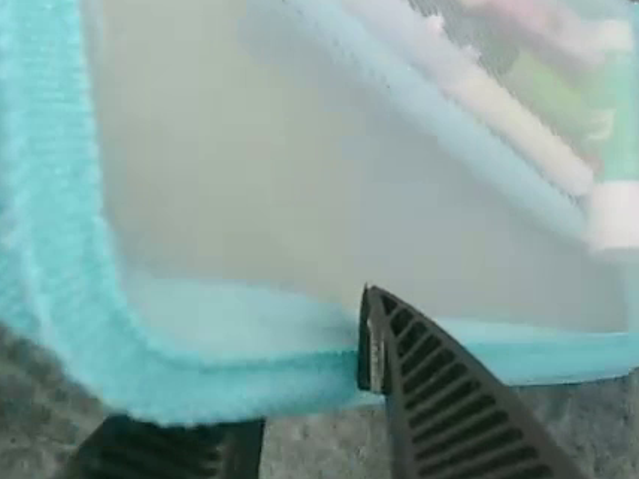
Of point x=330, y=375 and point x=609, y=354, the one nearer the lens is point x=330, y=375.
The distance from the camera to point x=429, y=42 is 19 cm.
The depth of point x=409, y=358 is 10 cm.
